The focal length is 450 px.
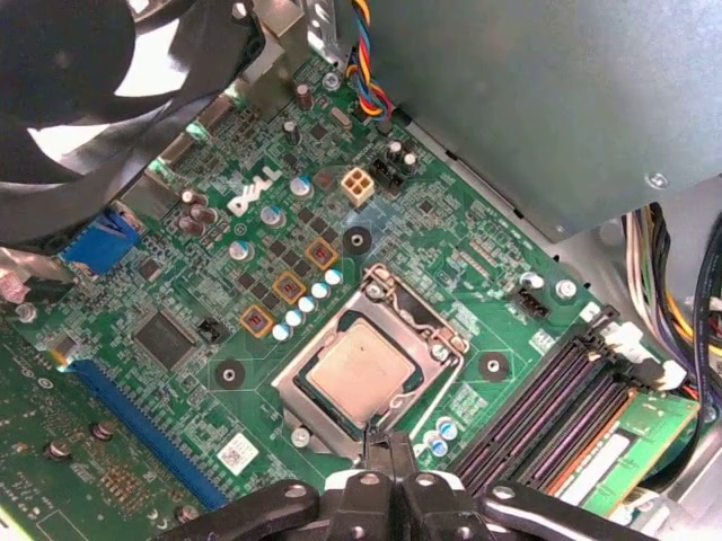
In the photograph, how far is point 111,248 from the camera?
17.5cm

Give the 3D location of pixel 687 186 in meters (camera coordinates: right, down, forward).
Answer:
(0.084, -0.023, 0.113)

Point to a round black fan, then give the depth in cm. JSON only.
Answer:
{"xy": [68, 102], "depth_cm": 9.9}

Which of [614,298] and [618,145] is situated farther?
[614,298]

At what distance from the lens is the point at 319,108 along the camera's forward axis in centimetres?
19.2

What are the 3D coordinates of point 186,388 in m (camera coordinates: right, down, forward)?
(-0.070, 0.045, 0.178)

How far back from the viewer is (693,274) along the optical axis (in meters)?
0.193

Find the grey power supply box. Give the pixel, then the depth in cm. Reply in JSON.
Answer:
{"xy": [542, 102], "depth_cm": 12.9}

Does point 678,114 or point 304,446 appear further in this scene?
point 304,446

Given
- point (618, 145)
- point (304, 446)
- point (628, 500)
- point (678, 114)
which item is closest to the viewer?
point (678, 114)

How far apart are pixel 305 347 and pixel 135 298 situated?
7.3 centimetres

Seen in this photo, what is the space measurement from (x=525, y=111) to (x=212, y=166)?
0.125m

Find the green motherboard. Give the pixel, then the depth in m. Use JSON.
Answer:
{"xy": [451, 241], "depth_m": 0.186}

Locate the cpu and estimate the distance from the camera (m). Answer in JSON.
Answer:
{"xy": [359, 378], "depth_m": 0.173}

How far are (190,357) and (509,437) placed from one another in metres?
0.129

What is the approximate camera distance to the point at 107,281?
18.3 centimetres

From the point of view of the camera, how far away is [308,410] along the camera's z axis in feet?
0.567

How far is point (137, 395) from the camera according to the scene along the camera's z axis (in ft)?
0.583

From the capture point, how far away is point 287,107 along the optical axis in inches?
7.57

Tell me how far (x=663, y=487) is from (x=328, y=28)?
22.1 cm

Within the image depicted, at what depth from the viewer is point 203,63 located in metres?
0.130
